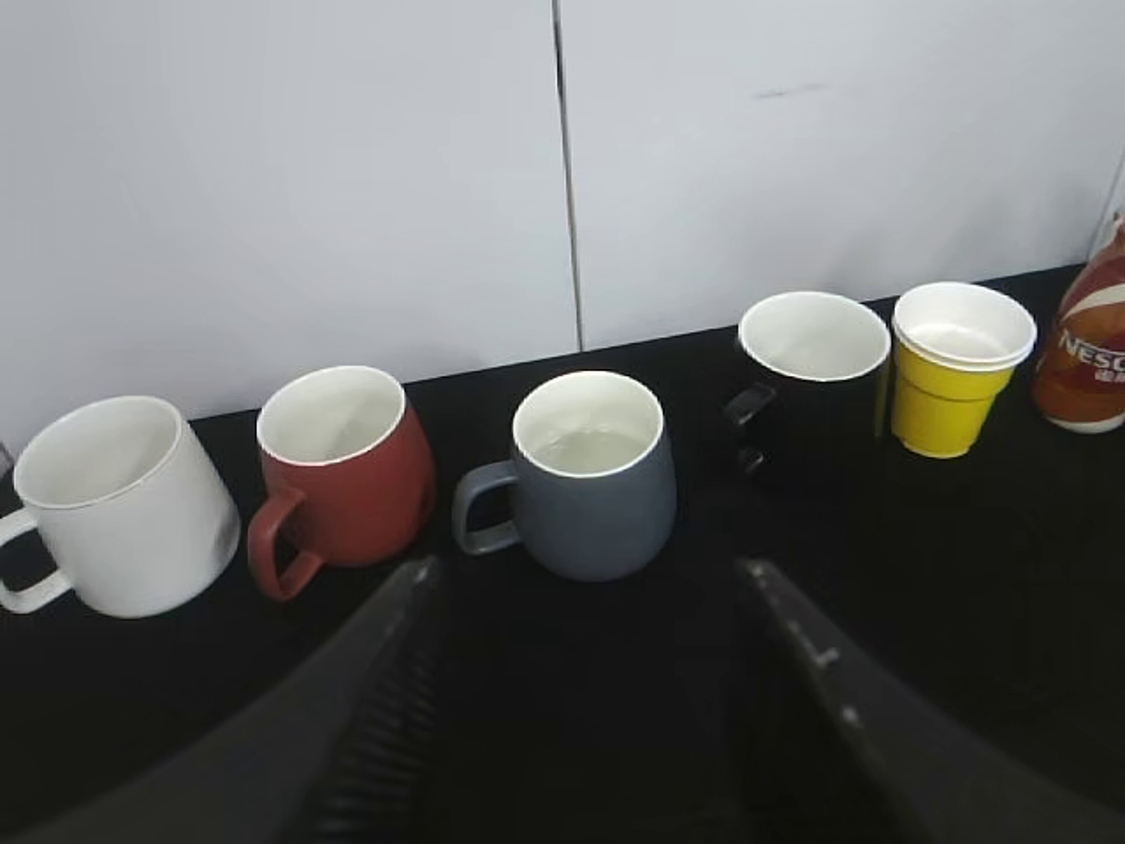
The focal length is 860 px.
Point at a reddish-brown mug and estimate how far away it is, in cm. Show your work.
Location: (341, 440)
Endpoints: (288, 384), (363, 563)
Size in the image = √((363 - 288)² + (563 - 384)²) = 194 px
Actual size ≈ 10.8 cm
Distance = focal length × actual size / size in the image = 860 × 10.8 / 194 = 47.9 cm
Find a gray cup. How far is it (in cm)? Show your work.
Location: (568, 519)
Endpoints: (549, 568), (597, 371)
Size in the image = √((597 - 549)² + (568 - 371)²) = 203 px
Actual size ≈ 10.9 cm
Distance = focal length × actual size / size in the image = 860 × 10.9 / 203 = 46.2 cm
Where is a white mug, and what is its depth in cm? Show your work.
Location: (123, 493)
Endpoints: (120, 398), (120, 616)
Size in the image = 616 - 398 = 218 px
Actual size ≈ 11.8 cm
Distance = focal length × actual size / size in the image = 860 × 11.8 / 218 = 46.6 cm
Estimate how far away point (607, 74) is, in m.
0.516
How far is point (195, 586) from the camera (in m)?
0.478
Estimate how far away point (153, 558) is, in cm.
45.4
